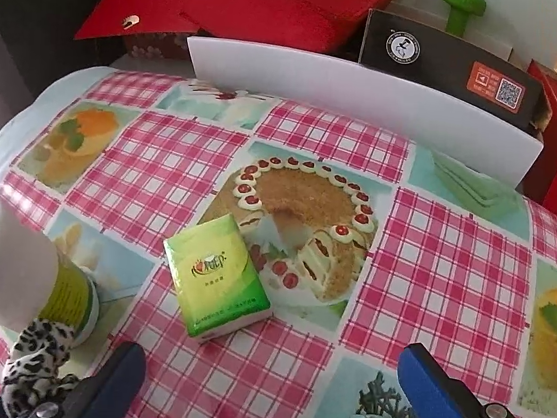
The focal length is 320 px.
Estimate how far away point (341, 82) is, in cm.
26.5
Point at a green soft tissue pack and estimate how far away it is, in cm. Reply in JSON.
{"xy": [220, 281], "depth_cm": 16.4}
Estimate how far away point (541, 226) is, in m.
0.188
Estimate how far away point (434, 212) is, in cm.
19.9
